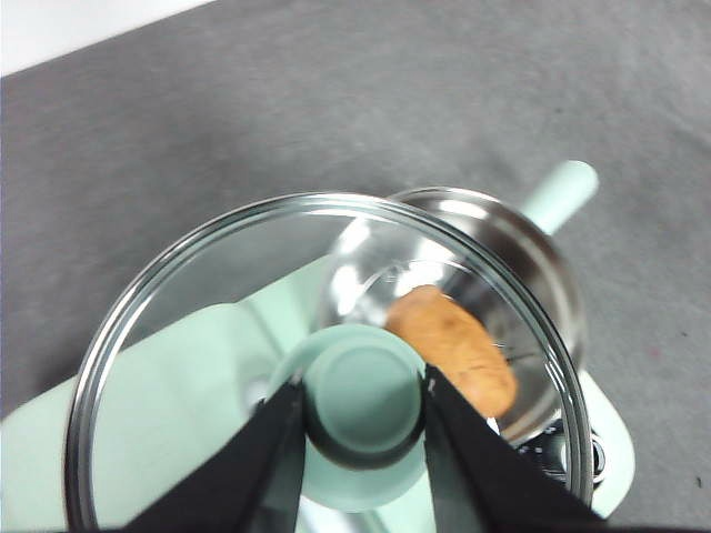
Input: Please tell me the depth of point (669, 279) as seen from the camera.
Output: Roughly 471 millimeters
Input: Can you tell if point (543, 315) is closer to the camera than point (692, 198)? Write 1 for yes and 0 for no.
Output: 1
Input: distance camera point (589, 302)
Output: Roughly 453 millimeters
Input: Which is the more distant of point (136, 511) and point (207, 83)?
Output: Point (207, 83)
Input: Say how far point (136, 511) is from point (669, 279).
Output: Roughly 468 millimeters
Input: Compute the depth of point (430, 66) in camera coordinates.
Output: Roughly 524 millimeters
